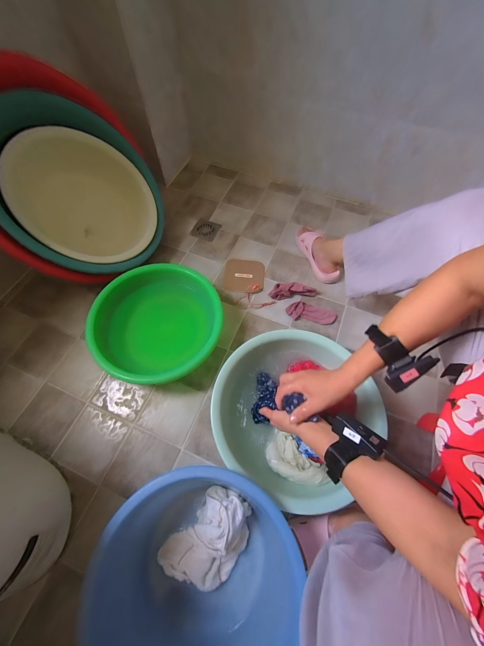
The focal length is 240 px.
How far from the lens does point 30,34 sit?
67.7 cm

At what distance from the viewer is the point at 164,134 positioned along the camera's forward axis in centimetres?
100.4

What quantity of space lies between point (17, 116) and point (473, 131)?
1.274m

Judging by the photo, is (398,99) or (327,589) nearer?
(327,589)

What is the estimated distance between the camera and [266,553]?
0.514 metres

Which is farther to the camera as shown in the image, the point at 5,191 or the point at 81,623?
the point at 5,191

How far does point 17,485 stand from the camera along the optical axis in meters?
0.481

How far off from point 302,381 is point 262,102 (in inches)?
43.11

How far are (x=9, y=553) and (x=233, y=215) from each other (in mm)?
1127

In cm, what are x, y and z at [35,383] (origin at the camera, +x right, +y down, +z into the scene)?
(-60.3, 17.9, 66.8)

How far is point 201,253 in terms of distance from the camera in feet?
2.993

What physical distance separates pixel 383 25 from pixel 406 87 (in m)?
0.170

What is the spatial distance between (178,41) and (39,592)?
1518 millimetres

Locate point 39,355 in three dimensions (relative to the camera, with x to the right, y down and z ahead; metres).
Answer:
(-0.627, 0.103, 0.712)

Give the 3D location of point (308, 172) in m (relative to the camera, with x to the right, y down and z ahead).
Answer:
(0.271, -0.612, 1.012)

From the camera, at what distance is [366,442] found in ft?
1.089

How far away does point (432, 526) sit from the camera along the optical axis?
256 mm

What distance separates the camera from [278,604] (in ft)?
1.532

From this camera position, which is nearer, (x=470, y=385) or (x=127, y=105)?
(x=470, y=385)

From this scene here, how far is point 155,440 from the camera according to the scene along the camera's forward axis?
61.6 centimetres

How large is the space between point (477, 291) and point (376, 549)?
0.364 meters

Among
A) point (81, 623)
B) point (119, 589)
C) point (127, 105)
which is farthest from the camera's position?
point (127, 105)

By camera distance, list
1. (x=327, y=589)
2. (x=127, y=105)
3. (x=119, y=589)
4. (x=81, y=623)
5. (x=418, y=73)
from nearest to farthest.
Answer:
1. (x=327, y=589)
2. (x=81, y=623)
3. (x=119, y=589)
4. (x=418, y=73)
5. (x=127, y=105)
